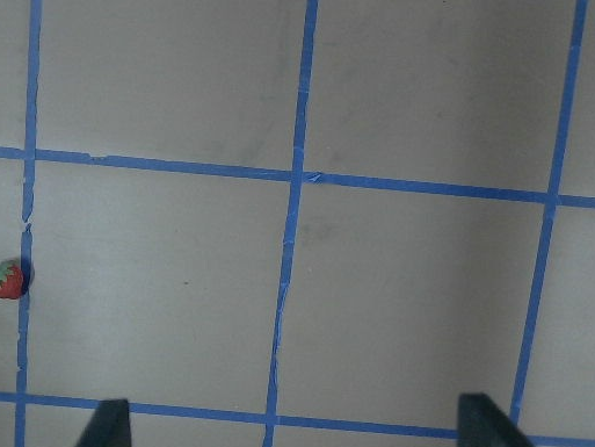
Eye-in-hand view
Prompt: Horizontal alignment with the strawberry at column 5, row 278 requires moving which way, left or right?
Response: left

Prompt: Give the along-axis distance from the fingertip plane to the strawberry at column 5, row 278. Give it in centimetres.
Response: 31.5 cm

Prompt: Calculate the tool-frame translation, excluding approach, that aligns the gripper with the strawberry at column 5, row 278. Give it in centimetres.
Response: left 23.4 cm; down 3.1 cm

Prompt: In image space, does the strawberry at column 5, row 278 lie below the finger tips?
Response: no

